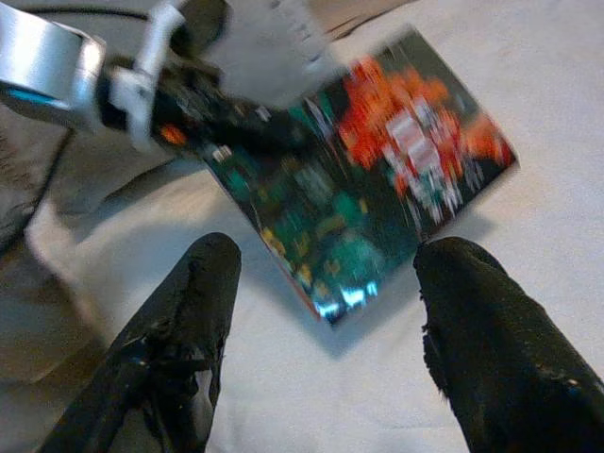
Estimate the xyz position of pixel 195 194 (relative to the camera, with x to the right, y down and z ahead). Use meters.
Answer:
(-0.118, -0.029, 0.418)

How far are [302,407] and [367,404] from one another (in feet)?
0.15

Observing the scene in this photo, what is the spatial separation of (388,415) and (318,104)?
0.23 m

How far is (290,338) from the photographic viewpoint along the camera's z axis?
306mm

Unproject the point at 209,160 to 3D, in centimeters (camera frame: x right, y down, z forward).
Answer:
(-6.5, -4.2, 26.5)

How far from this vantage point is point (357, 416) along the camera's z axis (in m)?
0.27

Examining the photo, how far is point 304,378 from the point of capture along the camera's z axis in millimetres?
286

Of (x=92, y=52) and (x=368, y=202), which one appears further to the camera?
(x=368, y=202)

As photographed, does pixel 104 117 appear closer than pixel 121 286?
Yes

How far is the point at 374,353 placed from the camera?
29.1 cm

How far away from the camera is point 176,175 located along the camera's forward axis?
44.0 cm

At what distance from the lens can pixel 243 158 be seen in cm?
27.1

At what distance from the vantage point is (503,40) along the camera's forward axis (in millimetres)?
641

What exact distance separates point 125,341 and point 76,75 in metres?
0.23

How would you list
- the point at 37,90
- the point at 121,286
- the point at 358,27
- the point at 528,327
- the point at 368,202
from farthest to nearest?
the point at 358,27 → the point at 121,286 → the point at 368,202 → the point at 37,90 → the point at 528,327

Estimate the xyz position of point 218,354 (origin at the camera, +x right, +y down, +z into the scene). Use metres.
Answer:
(-0.017, 0.027, 0.078)

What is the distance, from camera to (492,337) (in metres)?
0.07

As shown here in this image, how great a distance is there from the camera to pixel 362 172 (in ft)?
0.94

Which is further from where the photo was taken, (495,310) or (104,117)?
(104,117)

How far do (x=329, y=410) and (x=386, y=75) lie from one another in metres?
0.26

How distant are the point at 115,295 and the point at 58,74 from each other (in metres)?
0.23

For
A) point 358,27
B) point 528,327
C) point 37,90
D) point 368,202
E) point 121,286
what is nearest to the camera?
point 528,327

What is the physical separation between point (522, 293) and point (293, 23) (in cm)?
46.6
